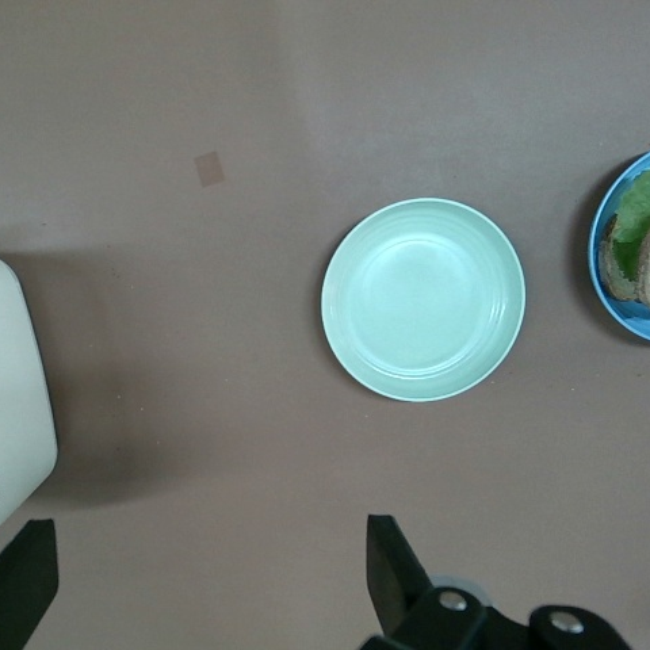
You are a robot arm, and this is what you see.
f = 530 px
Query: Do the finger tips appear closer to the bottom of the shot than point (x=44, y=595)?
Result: no
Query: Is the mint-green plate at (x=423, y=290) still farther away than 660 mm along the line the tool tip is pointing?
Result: no
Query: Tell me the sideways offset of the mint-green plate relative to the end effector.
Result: 186 mm to the right
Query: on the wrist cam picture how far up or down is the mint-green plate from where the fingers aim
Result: 71 mm up
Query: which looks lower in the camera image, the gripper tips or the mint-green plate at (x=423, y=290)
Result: the gripper tips
